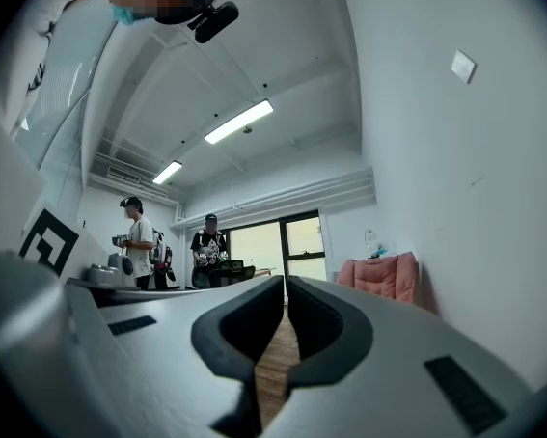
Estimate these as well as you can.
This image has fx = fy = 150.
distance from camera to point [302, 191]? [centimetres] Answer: About 244 centimetres.
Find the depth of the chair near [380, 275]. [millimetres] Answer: About 933 millimetres.
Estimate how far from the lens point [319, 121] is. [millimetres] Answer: About 2296 millimetres.
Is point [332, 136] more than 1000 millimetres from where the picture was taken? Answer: Yes.
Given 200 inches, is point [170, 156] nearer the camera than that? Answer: Yes.
